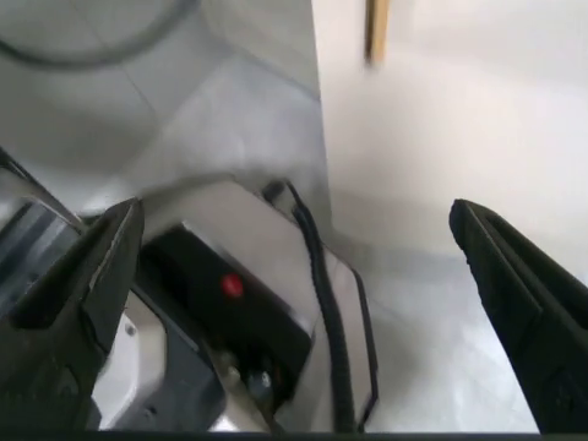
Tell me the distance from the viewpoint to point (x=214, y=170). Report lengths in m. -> 0.873
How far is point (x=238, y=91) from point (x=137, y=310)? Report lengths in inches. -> 26.1
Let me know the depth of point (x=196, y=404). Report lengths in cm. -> 37.9
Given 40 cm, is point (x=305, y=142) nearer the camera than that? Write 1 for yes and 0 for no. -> 0
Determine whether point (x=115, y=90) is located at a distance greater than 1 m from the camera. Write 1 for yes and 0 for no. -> 0
